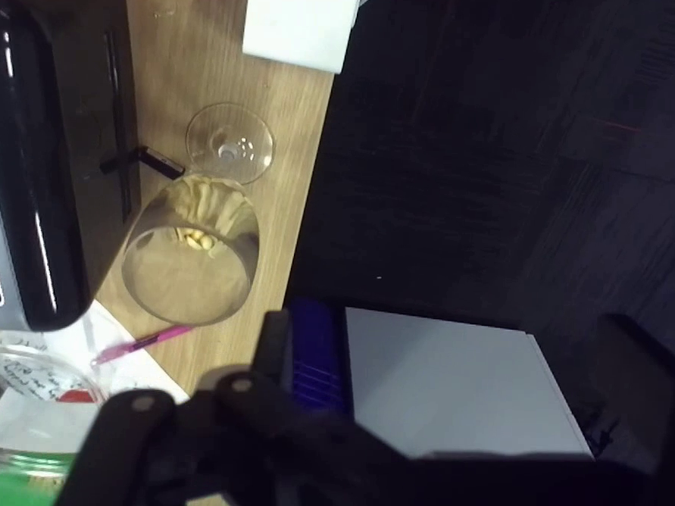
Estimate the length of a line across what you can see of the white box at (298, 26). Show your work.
Actual size ≈ 7.7 cm
Edge pixels: (245, 20), (350, 32)
Size in pixels = √((350 - 245)² + (32 - 20)²) = 106 px
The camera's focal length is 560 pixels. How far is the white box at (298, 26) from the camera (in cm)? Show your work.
Distance from the camera = focal length × actual size / size in pixels = 560 × 7.7 / 106 = 40.7 cm
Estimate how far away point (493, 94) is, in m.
1.332
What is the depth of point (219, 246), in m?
0.333
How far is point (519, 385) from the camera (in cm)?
152.1
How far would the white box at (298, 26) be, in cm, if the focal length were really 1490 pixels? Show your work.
Distance from the camera = focal length × actual size / size in pixels = 1490 × 7.7 / 106 = 108.2 cm
